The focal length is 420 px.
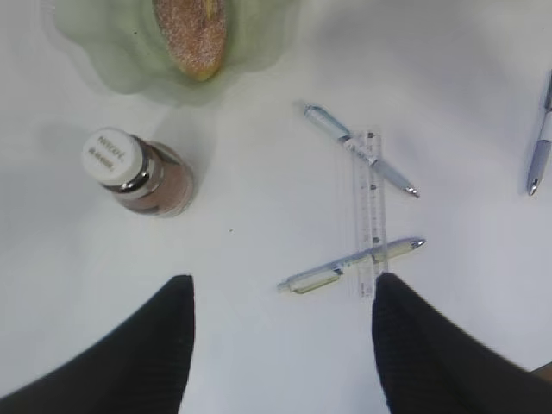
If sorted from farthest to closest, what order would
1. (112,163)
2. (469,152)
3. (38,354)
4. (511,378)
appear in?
(469,152) > (38,354) > (112,163) > (511,378)

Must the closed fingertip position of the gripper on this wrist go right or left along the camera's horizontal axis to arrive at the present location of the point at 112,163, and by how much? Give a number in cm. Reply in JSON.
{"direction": "left", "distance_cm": 9.6}

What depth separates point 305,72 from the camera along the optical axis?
425 millimetres

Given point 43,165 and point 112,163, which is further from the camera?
point 43,165

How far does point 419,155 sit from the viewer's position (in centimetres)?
42.1

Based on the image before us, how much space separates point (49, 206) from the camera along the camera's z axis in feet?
1.31

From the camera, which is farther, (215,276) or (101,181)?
(215,276)

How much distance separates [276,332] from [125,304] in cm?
14.2

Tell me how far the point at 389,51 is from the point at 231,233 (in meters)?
0.24

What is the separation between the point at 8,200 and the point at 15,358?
14.3 centimetres

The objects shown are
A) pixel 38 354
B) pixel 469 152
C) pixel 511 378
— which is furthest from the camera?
pixel 469 152

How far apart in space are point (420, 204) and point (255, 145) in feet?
0.56

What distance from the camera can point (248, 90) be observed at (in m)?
0.42

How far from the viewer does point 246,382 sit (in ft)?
1.28

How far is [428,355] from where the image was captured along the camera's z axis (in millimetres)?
82

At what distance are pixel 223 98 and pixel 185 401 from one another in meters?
0.28

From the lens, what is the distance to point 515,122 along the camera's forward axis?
429mm

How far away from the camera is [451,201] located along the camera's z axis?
1.371 ft

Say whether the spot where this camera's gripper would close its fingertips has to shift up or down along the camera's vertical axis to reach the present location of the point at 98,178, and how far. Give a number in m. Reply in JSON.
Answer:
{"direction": "up", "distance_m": 0.040}

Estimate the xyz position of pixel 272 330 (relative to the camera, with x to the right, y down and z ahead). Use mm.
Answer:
(-4, 128, 397)

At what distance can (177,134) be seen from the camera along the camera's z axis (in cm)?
41.2

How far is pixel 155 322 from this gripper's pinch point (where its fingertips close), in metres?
0.04

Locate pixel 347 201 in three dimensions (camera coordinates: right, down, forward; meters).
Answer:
(0.068, 0.008, 0.412)

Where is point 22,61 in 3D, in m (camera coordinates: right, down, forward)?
(-0.245, -0.127, 0.413)

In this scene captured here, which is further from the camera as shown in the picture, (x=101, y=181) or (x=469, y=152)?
(x=469, y=152)

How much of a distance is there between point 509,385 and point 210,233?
0.35 meters

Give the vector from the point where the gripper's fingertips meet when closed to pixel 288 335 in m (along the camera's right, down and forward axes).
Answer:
(0.008, 0.101, 0.277)
